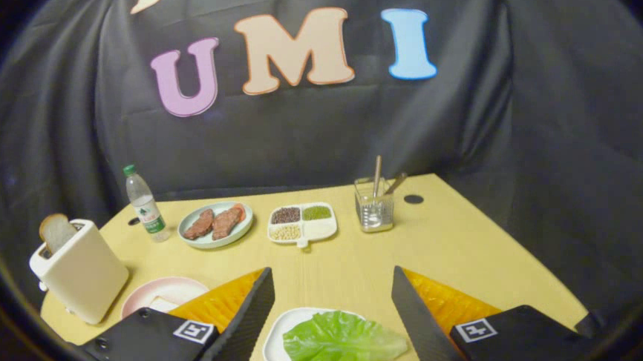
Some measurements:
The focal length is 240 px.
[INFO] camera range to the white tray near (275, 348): 25.3cm
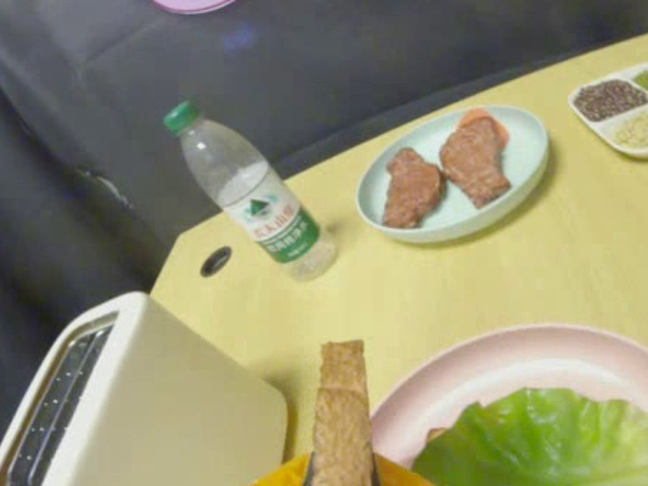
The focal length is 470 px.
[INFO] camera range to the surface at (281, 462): 32.6cm
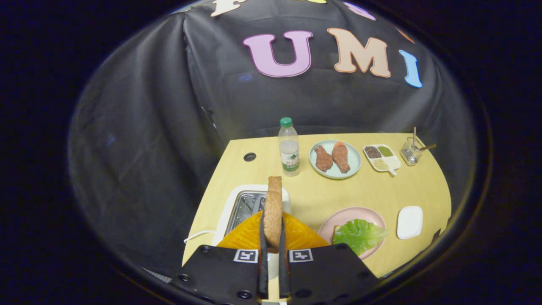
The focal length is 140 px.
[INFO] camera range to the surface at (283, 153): 43.1cm
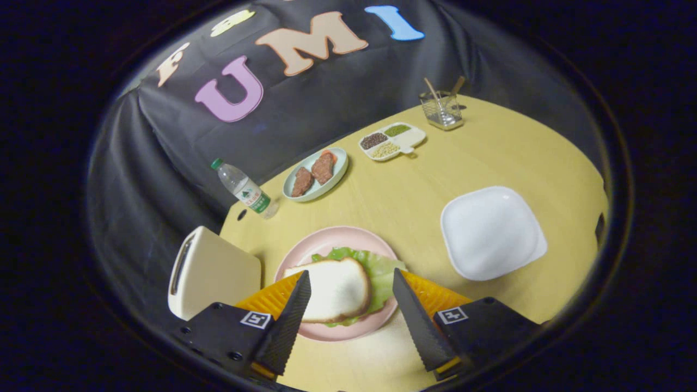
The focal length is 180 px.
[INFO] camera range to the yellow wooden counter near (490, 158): 26.6cm
